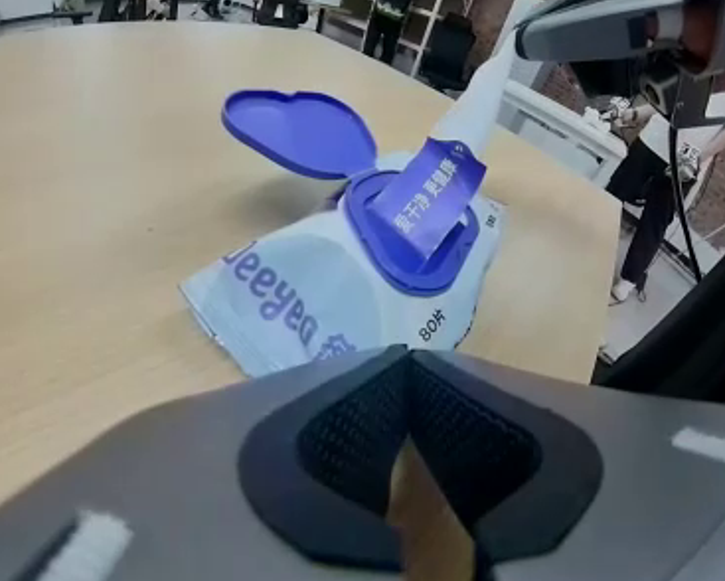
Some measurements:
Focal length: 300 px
Input: Which has the lower depth value, the surface at (403, 38) or the surface at (492, 32)? Tell me briefly.
Output: I'd say the surface at (492, 32).
Input: what is distance of the surface at (273, 329) to the camera
(Unit: cm) Tell me briefly.
Output: I'd say 13.6 cm.
Input: What's the range from the camera to the surface at (459, 317)? (Unit: cm) Tell me briefly.
Output: Roughly 16.2 cm.
Input: Tell me which of the surface at (164, 253) and the surface at (439, 36) sits nearer to the lens. Tell me briefly.
Output: Going with the surface at (164, 253).
